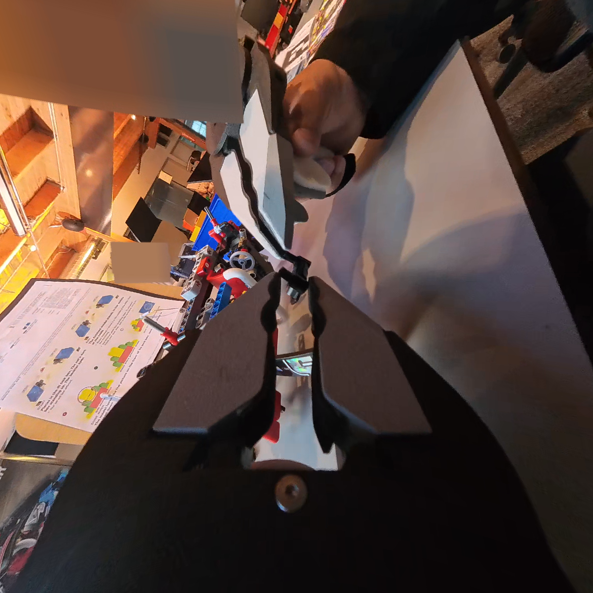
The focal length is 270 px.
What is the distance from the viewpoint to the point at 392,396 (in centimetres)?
7.2

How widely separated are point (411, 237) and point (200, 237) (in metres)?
0.430

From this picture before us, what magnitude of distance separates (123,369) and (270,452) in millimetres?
431

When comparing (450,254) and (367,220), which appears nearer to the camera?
(450,254)

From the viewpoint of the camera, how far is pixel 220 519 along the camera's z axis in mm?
45

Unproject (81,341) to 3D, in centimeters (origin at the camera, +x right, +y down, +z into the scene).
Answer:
(-43.9, 9.2, 55.1)

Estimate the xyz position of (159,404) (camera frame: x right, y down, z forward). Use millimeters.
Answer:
(-35, 28, 69)

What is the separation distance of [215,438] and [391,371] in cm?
5.0

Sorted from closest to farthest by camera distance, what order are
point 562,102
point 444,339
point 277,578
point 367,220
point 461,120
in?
point 277,578
point 444,339
point 461,120
point 367,220
point 562,102

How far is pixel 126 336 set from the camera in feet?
1.837

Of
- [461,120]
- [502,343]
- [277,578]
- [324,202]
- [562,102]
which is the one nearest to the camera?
[277,578]

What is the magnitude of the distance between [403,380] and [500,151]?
14.6 cm

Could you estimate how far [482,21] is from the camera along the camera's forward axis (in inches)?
8.46

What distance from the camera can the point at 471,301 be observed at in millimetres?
129

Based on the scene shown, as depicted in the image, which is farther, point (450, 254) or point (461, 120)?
point (461, 120)

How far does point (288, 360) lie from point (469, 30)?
0.287 metres

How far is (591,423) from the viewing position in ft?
0.268

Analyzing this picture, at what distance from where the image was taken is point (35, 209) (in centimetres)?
479.8

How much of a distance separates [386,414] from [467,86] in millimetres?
231

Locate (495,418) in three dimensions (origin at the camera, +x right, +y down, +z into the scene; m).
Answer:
(0.075, 0.046, 0.102)

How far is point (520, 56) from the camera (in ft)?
2.843

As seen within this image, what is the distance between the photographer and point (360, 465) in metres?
0.056
